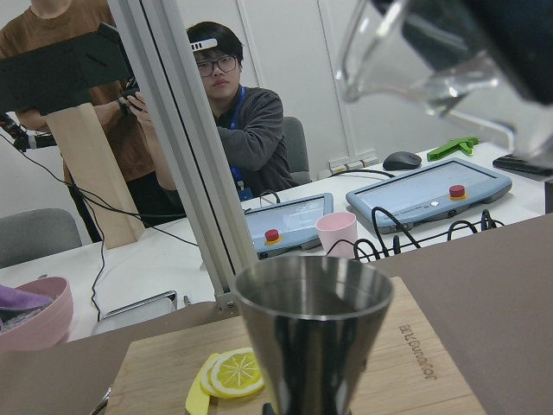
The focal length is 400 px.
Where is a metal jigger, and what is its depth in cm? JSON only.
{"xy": [317, 307], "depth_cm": 12.4}
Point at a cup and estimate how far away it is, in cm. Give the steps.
Location: (334, 226)
Endpoints: (319, 235), (357, 235)
Size in pixels = 357 − 319 = 38 px
Physical size ≈ 6.8 cm
Distance from the camera = focal length × physical size / size in pixels = 400 × 6.8 / 38 = 71.6 cm
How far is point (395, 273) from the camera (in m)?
0.497
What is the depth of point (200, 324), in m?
0.499
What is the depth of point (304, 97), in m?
2.318
